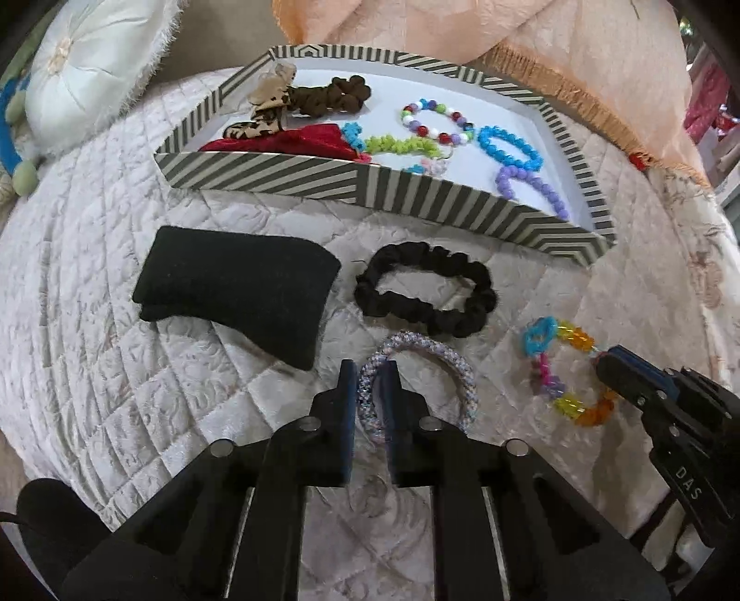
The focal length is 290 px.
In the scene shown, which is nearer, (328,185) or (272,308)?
(272,308)

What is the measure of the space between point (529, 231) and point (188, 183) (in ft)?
0.758

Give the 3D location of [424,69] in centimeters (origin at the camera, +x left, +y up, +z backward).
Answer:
(-6.5, 26.3, -23.7)

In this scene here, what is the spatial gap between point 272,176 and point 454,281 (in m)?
0.122

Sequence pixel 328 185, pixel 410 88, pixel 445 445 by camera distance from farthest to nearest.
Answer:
pixel 410 88, pixel 328 185, pixel 445 445

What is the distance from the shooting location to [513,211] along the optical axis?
0.141 meters

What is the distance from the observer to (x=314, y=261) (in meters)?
0.121

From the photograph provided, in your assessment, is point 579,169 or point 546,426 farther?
point 579,169

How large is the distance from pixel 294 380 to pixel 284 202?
109 millimetres

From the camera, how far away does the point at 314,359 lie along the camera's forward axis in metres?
0.119

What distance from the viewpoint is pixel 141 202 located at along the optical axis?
0.165 meters

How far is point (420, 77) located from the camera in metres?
0.246

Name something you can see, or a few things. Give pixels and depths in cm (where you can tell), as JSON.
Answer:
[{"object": "striped box", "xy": [370, 184], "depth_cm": 14.7}, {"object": "pale beaded bangle", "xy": [418, 370]}]

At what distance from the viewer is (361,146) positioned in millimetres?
151

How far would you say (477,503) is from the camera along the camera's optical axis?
48 mm

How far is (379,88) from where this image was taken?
0.773ft

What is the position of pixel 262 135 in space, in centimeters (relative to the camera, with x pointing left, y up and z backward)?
(6.8, 10.9, -15.4)

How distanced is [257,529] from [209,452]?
3.0cm
